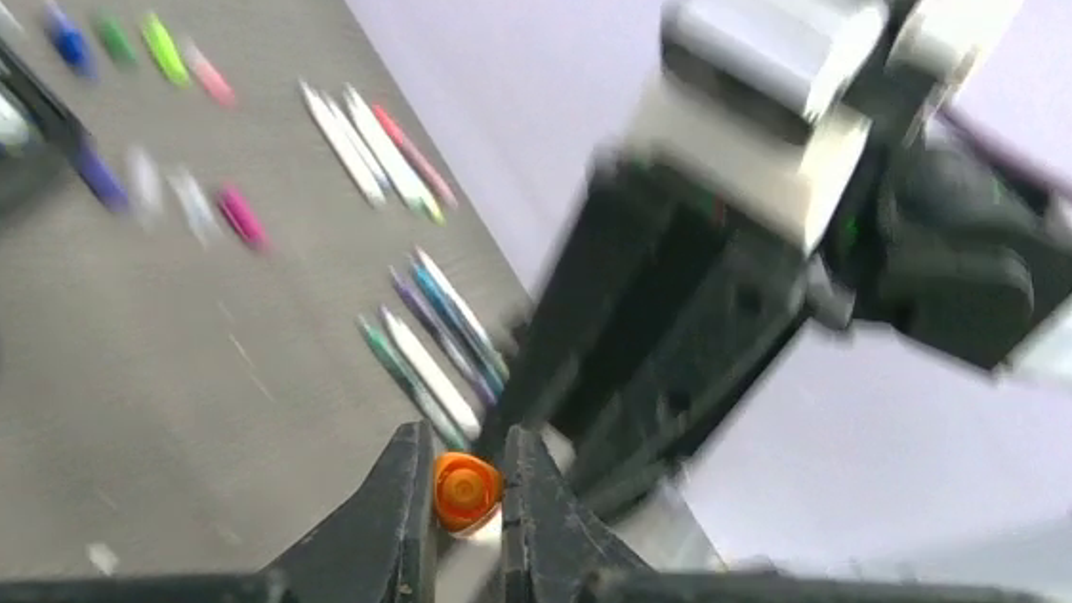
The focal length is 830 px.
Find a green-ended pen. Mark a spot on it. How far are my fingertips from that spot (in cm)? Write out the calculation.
Where the fingertips would meet: pixel (464, 453), depth ≈ 14.9 cm
Green-ended pen: pixel (161, 44), depth ≈ 54.6 cm
Ahead = object depth - fingertip depth = 54.6 - 14.9 = 39.7 cm
Right of the fingertips ≈ -20.9 cm
Down from the fingertips ≈ -22.4 cm
Total distance = √(ahead² + right² + down²) = √(39.7² + (-20.9)² + (-22.4)²) = 50.1 cm
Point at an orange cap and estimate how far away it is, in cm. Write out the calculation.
Pixel: (464, 478)
Edge pixels: (468, 455), (468, 529)
Size in pixels = 529 - 455 = 74 px
Actual size ≈ 1.2 cm
Depth = focal length × actual size / size in pixels = 830 × 1.2 / 74 = 13.5 cm
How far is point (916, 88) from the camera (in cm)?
17.9
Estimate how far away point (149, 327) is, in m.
0.426
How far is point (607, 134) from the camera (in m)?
0.764
